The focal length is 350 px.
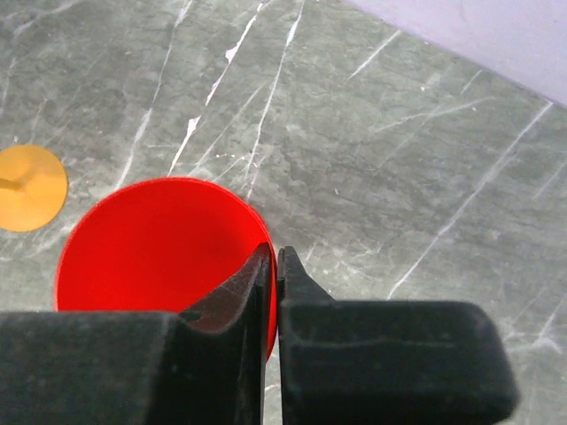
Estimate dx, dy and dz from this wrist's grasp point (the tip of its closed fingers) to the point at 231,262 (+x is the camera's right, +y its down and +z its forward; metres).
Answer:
(-0.028, 0.011, 0.033)

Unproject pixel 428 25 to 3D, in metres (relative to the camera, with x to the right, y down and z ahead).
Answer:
(0.120, -0.160, 0.299)

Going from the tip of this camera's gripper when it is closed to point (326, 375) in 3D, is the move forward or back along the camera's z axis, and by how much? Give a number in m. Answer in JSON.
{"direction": "back", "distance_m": 0.110}

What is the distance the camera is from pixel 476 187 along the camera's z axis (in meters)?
0.300

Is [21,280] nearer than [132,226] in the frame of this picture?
No

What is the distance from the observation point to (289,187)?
29.8 cm

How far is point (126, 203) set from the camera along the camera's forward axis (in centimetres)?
14.9

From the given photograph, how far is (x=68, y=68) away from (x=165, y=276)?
9.65 inches

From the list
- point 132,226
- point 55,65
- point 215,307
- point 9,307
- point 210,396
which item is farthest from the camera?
point 55,65

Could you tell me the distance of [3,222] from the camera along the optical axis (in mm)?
290

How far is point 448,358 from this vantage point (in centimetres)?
3.1

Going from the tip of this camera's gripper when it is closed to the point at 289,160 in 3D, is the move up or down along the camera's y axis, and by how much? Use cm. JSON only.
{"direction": "up", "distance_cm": 5.9}

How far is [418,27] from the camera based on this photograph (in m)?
0.307

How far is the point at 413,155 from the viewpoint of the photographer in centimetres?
30.2

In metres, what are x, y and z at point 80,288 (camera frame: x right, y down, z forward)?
(-0.090, 0.033, 0.147)

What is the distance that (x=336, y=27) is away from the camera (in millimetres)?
312

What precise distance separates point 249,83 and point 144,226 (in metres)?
0.190

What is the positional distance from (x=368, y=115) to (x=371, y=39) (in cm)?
7.1

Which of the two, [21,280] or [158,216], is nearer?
[158,216]

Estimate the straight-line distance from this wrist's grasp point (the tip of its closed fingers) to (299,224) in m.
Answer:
0.146

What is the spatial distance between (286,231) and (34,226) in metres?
0.213

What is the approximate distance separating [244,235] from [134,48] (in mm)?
239

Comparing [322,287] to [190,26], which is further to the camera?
[190,26]

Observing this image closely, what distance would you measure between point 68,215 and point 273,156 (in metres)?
0.181

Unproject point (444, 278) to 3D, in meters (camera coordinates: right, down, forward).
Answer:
(0.130, 0.058, 0.292)

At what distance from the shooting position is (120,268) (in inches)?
6.34

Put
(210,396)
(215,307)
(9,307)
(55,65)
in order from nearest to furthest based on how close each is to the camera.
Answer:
(210,396) → (215,307) → (9,307) → (55,65)
